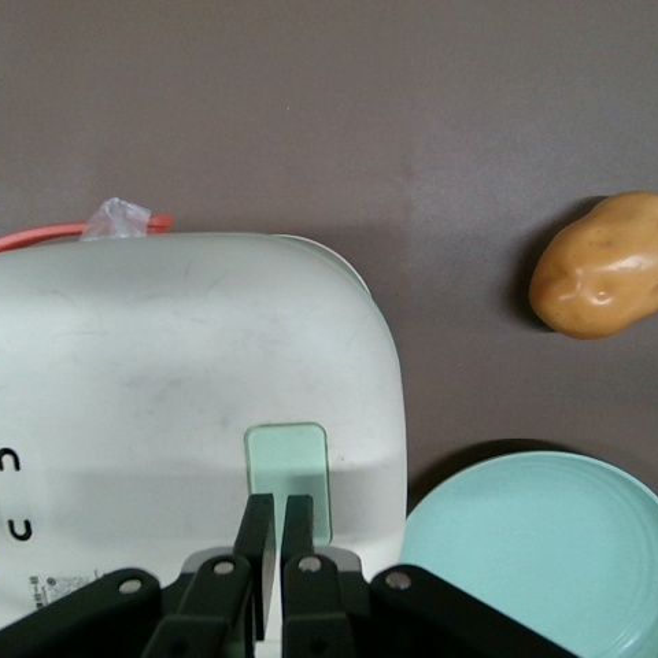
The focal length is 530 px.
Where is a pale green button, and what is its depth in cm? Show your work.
Position in the image: (287, 459)
Endpoints: (248, 487), (328, 483)
Size in the image = sqrt((328 - 248)**2 + (487 - 483)**2) = 80 px
True size ~ 2.5 cm
Distance from the camera = focal length * true size / size in the image = 530 * 2.5 / 80 = 16.6 cm
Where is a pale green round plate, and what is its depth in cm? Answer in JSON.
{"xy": [547, 554], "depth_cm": 35.8}
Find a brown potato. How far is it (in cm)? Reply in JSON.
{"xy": [612, 265], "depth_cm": 27.6}
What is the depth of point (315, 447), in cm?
16.7
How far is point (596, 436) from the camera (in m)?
0.347
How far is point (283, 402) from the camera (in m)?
0.165
